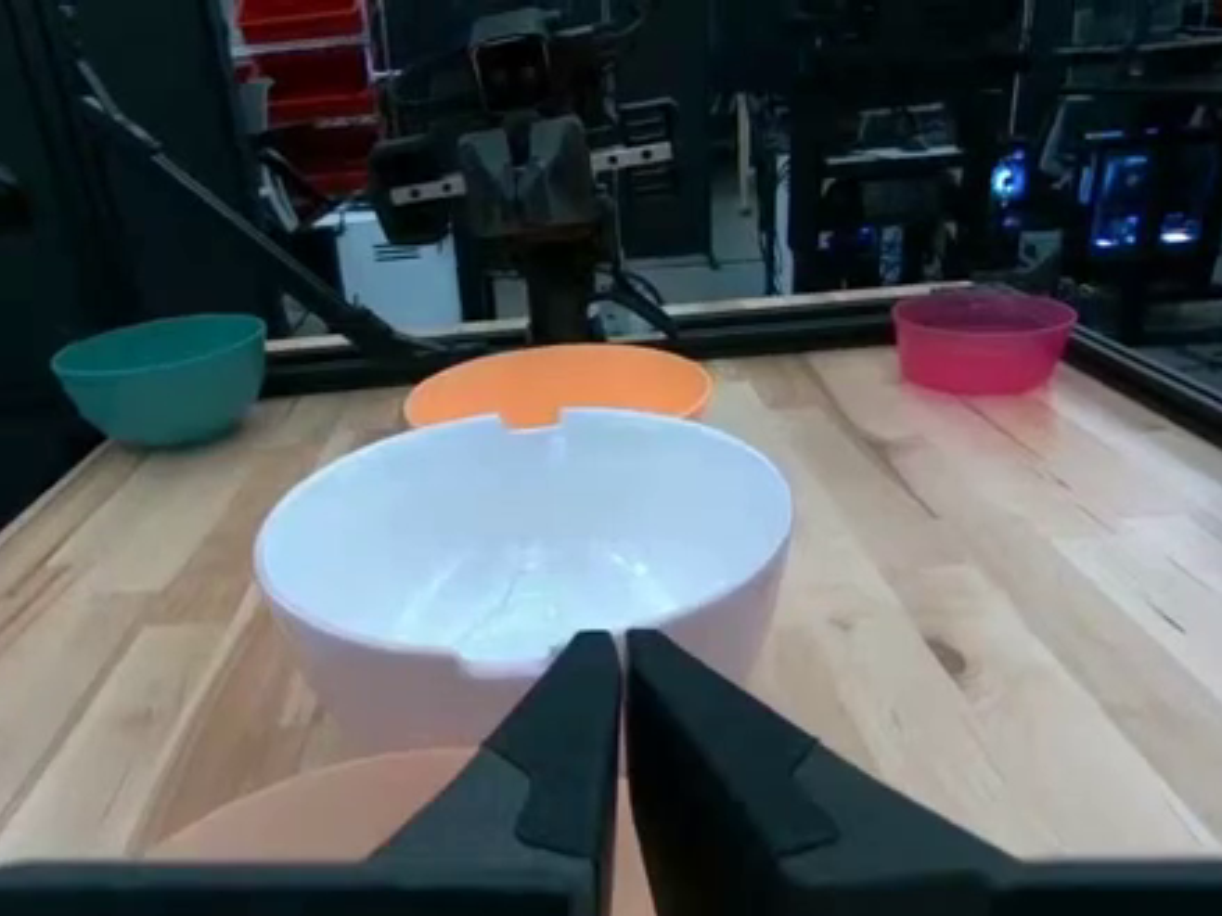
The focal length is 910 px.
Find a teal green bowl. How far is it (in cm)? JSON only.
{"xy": [162, 380], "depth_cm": 60.6}
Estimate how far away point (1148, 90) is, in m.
2.648
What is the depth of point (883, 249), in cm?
258.9
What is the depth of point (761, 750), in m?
0.073
